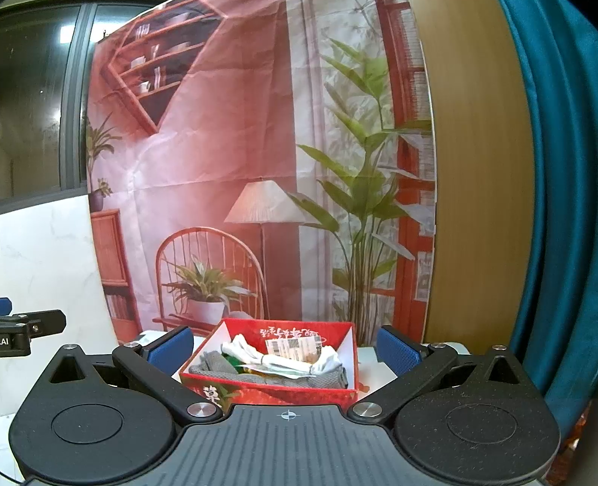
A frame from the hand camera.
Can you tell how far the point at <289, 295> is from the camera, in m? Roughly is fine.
0.85 m
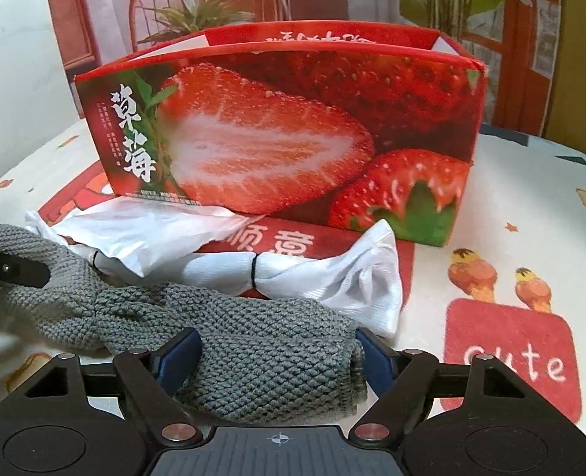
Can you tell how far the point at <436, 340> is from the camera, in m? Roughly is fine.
0.16 m
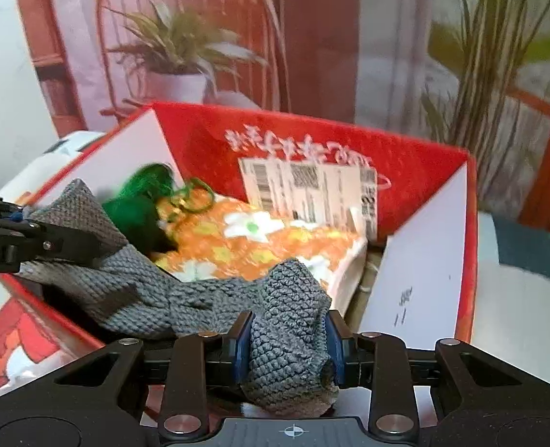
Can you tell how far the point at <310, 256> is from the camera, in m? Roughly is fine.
0.27 m
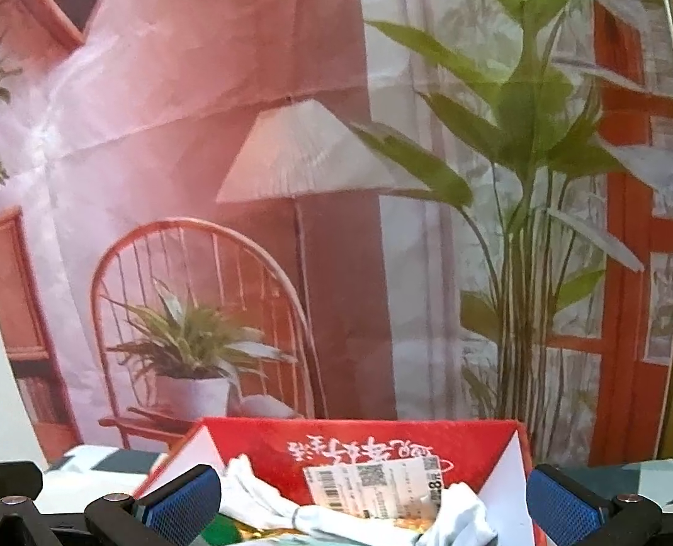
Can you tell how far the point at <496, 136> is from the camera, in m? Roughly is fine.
0.52 m
